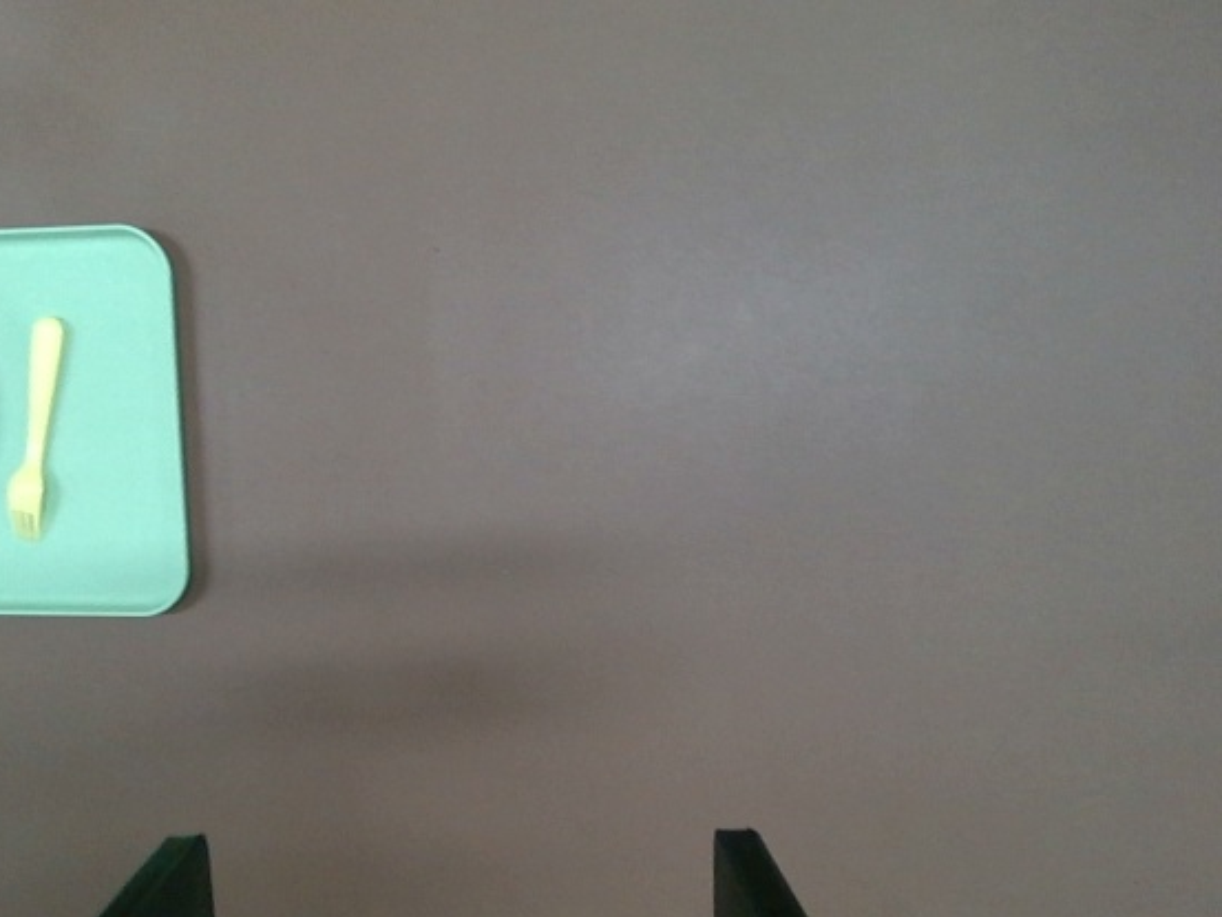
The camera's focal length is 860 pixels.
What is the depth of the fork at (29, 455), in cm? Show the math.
Real size ≈ 15.4 cm
Edges: (21, 537), (45, 319)
Size in pixels = √((45 − 21)² + (537 − 319)²) = 219 px
Distance from the camera = focal length × real size ÷ size in pixels = 860 × 15.4 ÷ 219 = 60.5 cm
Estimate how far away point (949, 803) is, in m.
0.566
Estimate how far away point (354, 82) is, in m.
0.548
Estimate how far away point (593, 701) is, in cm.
58.2
